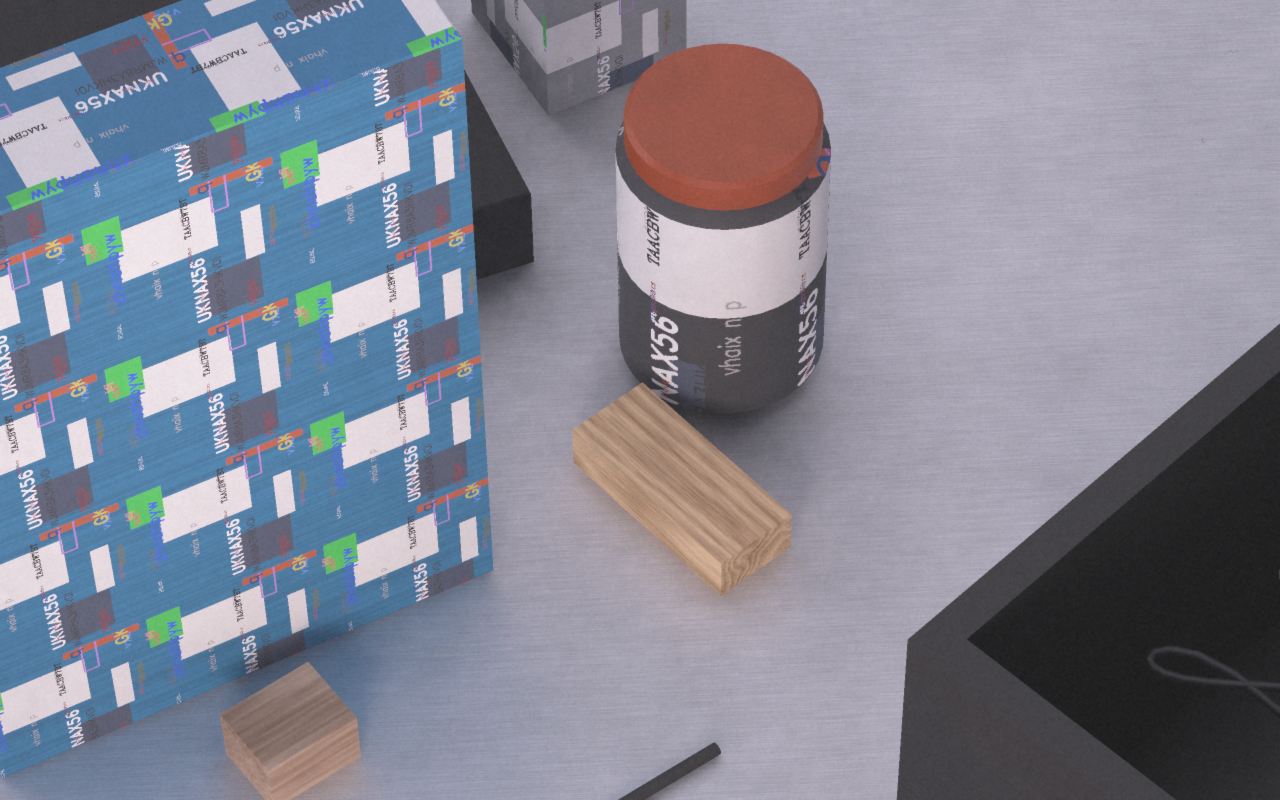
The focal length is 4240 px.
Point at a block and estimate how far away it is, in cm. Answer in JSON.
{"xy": [291, 734], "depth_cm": 149.8}
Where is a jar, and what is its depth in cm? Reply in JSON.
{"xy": [722, 228], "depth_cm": 153.1}
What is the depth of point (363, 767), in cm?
151.8
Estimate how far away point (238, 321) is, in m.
1.400
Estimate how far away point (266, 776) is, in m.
1.494
